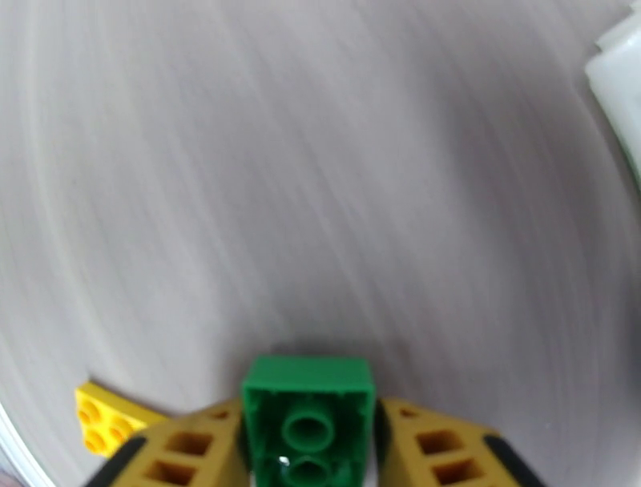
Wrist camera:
Relative to the camera, the yellow lego located at (100, 416) sits at a depth of 9 centimeters.
The z-distance from the camera to the square green lego located at (308, 392) is 8 centimeters.
Going straight from the square green lego located at (308, 392) to the yellow lego located at (100, 416) covers 9 centimeters.
From the lens, the spot at (578, 138) is about 9 centimeters away.
The spot at (433, 390) appears at a camera distance of 10 centimeters.
The distance from the spot at (534, 237) to the spot at (141, 382) is 14 centimeters.
The camera depth at the spot at (532, 153) is 9 centimeters.
The distance between the lens and the spot at (534, 237) is 9 centimeters.
